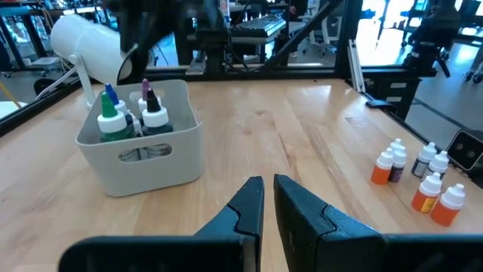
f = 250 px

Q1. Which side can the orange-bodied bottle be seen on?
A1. right

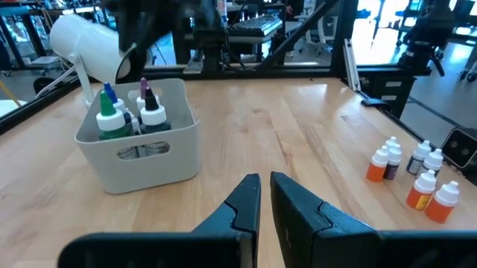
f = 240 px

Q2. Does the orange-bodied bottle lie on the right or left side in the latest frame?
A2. right

